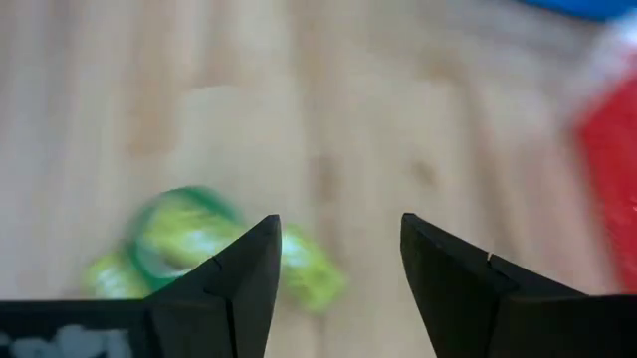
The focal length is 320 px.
Out of pixel (450,40) and the green roll near (184,234), which is closer in?
Answer: the green roll near (184,234)
Estimate, in the real 3D scene, the distance from the green roll near (184,234) to pixel (96,278). In mm, please.
Answer: 75 mm
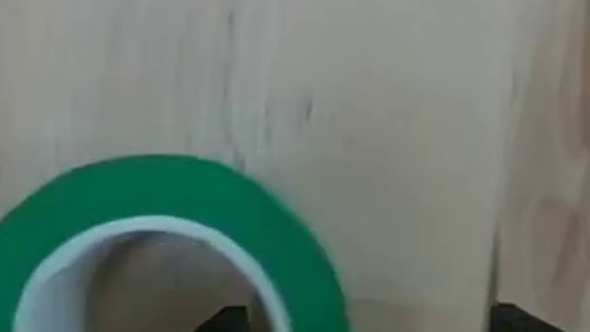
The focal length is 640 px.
Estimate, in the real 3D scene, the distance from pixel (553,192) to pixel (426,153). In mm, please.
Answer: 25 mm
